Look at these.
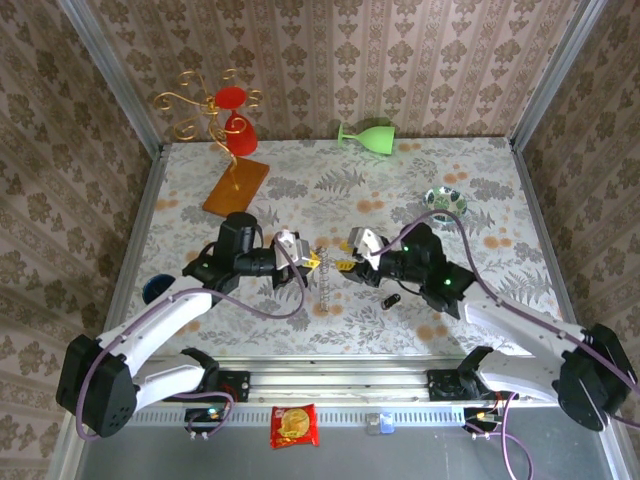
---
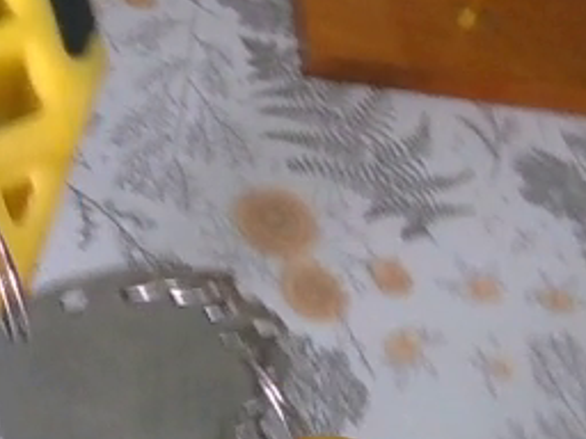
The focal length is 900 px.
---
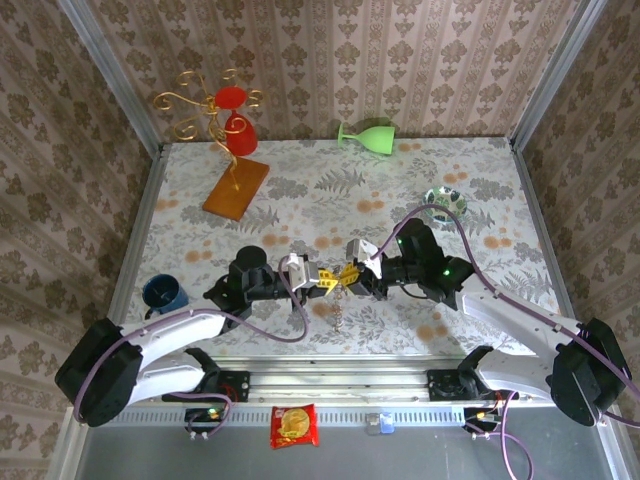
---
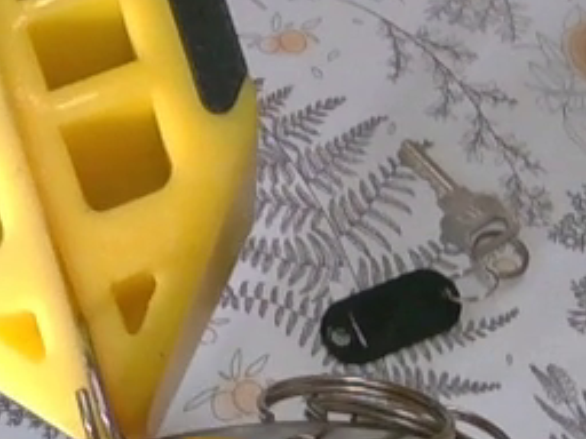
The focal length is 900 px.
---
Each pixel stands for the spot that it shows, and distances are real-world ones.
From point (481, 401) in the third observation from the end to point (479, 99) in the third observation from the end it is 19.9 cm.
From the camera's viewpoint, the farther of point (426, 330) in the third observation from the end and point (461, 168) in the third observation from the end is point (461, 168) in the third observation from the end.
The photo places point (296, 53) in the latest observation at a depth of 37.1 cm.
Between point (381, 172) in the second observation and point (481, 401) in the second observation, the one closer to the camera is point (481, 401) in the second observation.
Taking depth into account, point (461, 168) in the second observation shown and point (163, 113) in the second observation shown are 15.6 cm apart.
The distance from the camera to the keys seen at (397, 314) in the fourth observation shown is 30.4 cm.
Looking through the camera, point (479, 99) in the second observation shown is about 52.5 cm away.
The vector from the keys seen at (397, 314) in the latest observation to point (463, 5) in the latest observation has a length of 15.5 cm.
